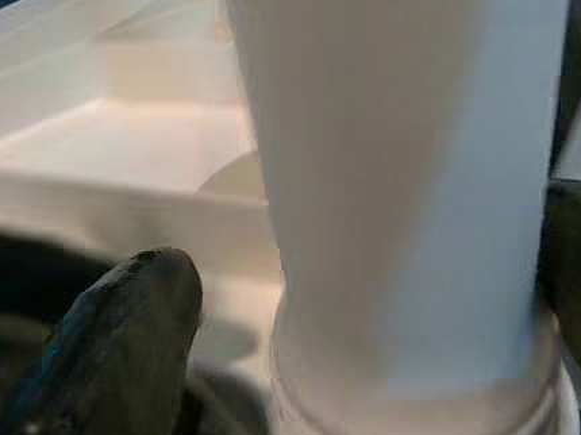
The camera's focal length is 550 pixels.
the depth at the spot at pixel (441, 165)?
The depth is 6.2 centimetres.

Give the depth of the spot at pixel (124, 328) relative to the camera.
The camera is 7.0 centimetres from the spot at pixel (124, 328).

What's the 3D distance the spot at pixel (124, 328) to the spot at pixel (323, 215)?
Somewhere around 2.9 centimetres.

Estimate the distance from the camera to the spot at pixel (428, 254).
6.9 centimetres.

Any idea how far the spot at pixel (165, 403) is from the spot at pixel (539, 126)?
My estimate is 6.1 centimetres.

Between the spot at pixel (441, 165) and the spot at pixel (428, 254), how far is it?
~1.3 centimetres

